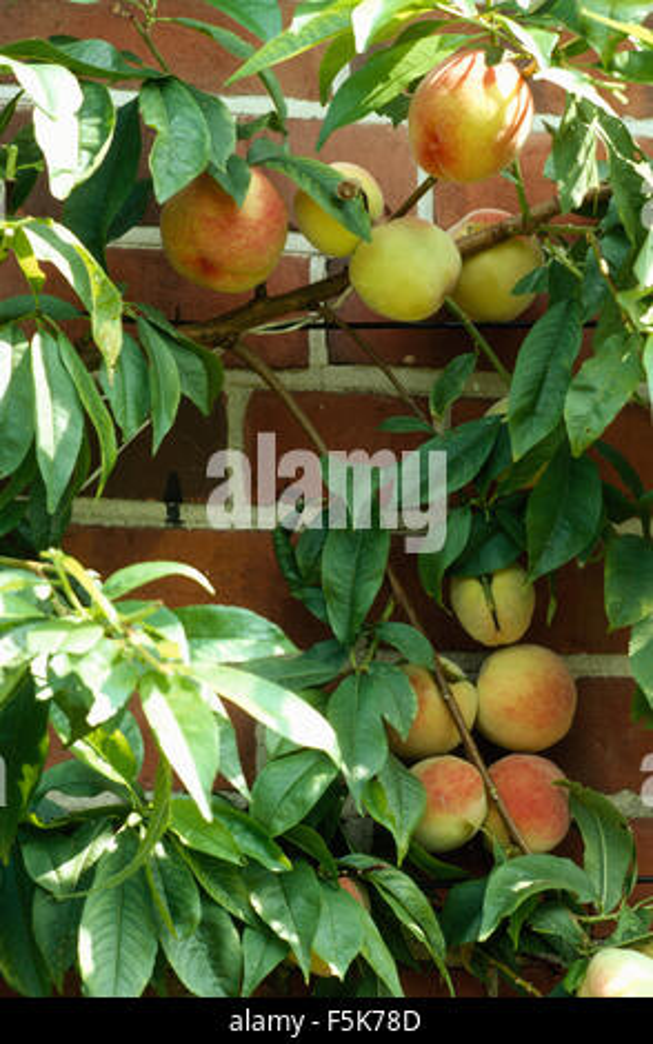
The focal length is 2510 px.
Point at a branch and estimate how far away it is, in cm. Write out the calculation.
Position in the image: (338, 280)
Opposite edges: (187, 334), (609, 192)
Span in the image = √((609 - 187)² + (334 - 192)²) = 445 px
Real span ≈ 24.9 cm
Depth = focal length · real span / span in the image = 2510 · 24.9 / 445 = 140.4 cm
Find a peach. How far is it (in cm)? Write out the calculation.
Position in the image: (469, 118)
Opposite edges: (427, 172), (514, 65)
Span in the image = √((514 - 427)² + (172 - 65)²) = 138 px
Real span ≈ 7.1 cm
Depth = focal length · real span / span in the image = 2510 · 7.1 / 138 = 129.1 cm
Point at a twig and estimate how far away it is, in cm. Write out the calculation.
Position in the image: (394, 585)
Opposite edges: (238, 340), (527, 851)
Span in the image = √((527 - 238)² + (851 - 340)²) = 587 px
Real span ≈ 33.1 cm
Depth = focal length · real span / span in the image = 2510 · 33.1 / 587 = 141.5 cm
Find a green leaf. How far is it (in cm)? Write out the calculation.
Position in the image: (54, 416)
Opposite edges: (45, 332), (56, 507)
Span in the image = √((56 - 45)² + (507 - 332)²) = 175 px
Real span ≈ 8.5 cm
Depth = focal length · real span / span in the image = 2510 · 8.5 / 175 = 121.9 cm
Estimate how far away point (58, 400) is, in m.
1.21
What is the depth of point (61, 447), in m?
1.21
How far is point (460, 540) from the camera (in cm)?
138.5
